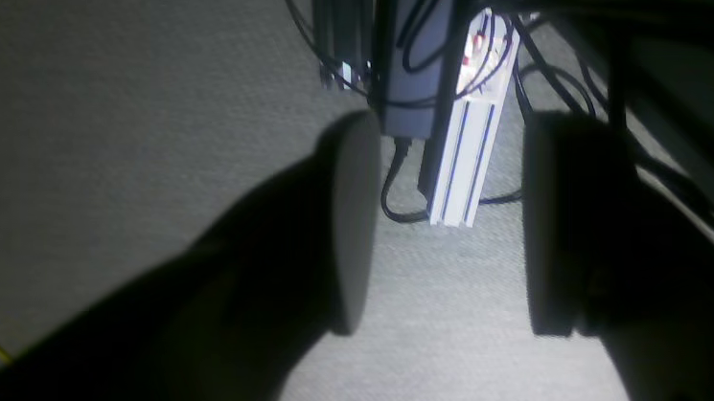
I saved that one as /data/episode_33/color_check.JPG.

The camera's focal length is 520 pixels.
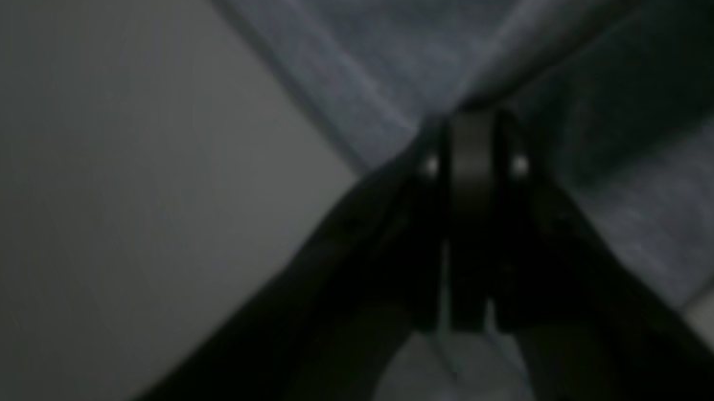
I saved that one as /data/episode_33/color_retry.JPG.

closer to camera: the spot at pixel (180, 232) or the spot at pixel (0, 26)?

spot at pixel (180, 232)

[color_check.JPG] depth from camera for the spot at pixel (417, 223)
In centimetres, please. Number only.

76.7

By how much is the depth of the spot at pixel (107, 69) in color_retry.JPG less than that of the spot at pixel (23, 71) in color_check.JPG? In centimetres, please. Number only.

47.0

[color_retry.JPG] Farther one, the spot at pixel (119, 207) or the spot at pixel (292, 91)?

spot at pixel (119, 207)

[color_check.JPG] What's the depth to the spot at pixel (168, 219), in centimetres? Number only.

81.5

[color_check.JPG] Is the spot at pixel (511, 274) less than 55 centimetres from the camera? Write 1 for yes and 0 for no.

0

